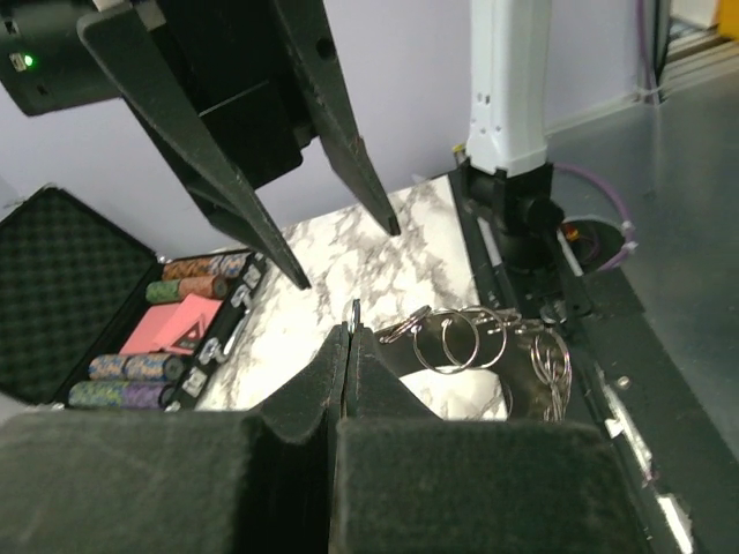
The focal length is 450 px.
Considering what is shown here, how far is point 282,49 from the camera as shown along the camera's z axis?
0.195 metres

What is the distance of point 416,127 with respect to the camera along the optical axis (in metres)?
0.733

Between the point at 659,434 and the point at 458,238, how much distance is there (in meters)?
0.332

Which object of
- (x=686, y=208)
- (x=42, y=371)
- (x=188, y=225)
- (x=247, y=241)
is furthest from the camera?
(x=188, y=225)

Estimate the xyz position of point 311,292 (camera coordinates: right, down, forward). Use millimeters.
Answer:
(-87, 14, 645)

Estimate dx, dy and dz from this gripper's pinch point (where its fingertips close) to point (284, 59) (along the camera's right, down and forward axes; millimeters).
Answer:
(-32, -117, 49)

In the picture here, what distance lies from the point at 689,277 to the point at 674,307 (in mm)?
42

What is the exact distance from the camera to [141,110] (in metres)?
0.166

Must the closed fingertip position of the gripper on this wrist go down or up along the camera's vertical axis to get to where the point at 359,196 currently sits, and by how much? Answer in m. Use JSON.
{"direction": "up", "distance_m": 0.058}

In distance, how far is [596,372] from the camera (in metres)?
0.415

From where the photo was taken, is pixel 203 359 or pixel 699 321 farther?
pixel 203 359

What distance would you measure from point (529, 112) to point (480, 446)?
41.4 centimetres

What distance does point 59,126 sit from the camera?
2.329 ft

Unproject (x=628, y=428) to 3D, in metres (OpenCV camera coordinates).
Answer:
(0.212, 0.121, 0.371)

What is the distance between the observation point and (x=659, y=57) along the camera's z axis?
0.629 meters

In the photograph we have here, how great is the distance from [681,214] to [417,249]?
1.029 feet

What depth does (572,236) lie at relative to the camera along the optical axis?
544mm

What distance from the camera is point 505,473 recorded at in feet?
0.103

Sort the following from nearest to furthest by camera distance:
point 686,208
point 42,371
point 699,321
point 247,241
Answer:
point 247,241 < point 699,321 < point 686,208 < point 42,371

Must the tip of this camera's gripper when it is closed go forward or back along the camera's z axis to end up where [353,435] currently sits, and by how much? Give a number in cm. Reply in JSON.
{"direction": "back", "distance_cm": 11.5}

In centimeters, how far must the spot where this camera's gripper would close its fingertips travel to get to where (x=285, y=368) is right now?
43.1

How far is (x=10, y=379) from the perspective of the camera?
23.42 inches

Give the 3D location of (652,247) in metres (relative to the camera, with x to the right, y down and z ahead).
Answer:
(0.305, -0.038, 0.487)

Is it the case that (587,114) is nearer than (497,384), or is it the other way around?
(497,384)

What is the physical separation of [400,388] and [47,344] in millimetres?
721

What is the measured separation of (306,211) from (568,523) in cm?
82.2

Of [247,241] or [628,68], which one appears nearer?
[247,241]
